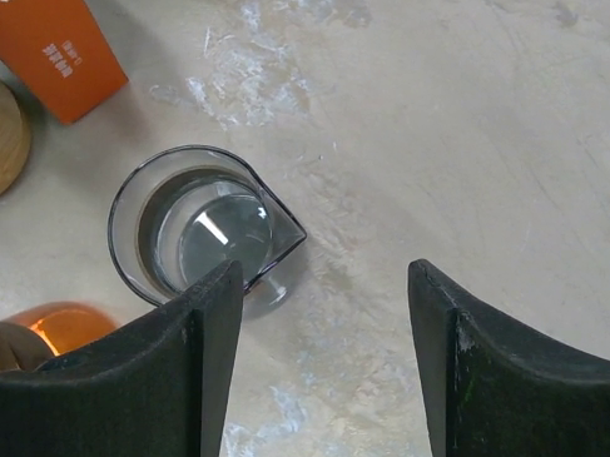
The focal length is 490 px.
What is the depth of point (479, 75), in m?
0.363
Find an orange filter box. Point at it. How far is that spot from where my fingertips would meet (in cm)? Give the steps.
Where the fingertips would meet: pixel (325, 269), depth ≈ 15.0 cm
Orange filter box: pixel (43, 31), depth ≈ 26.0 cm
Ahead = object depth - fingertip depth = 26.0 - 15.0 = 11.0 cm
Right of the fingertips ≈ -15.2 cm
Down from the fingertips ≈ -11.5 cm
Straight-line distance = √(ahead² + right² + down²) = √(11.0² + (-15.2)² + (-11.5)²) = 22.0 cm
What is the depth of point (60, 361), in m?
0.076
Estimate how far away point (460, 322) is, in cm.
9.5
